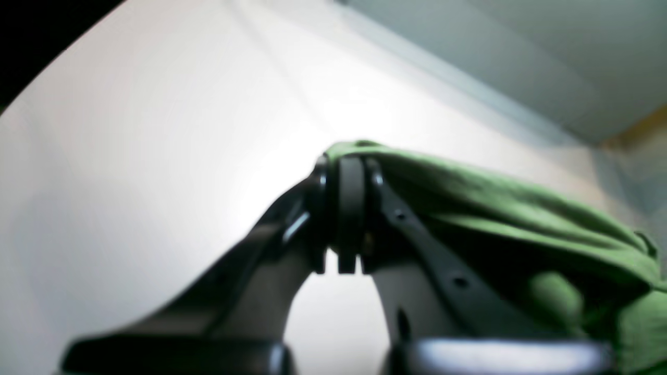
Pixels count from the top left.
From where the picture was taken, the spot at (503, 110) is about 570 mm away.
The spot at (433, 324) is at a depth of 61 mm.
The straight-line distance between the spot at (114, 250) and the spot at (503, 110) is 656 mm.
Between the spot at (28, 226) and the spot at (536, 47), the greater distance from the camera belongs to the spot at (536, 47).
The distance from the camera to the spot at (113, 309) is 227 mm.
